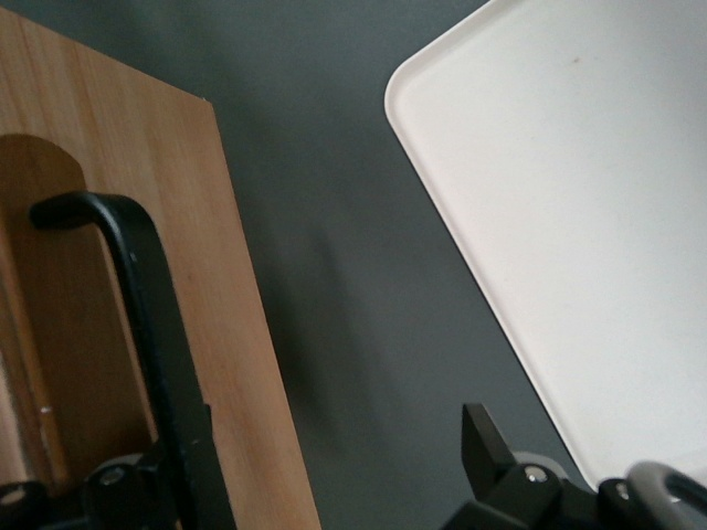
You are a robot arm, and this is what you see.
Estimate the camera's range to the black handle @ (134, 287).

approximately 11.1 centimetres

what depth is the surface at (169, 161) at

approximately 20.0 centimetres

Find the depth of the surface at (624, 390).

approximately 32.2 centimetres

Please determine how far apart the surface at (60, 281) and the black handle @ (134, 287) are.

approximately 3.9 centimetres

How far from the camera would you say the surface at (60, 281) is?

approximately 13.1 centimetres

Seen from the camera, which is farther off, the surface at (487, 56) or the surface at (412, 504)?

the surface at (412, 504)

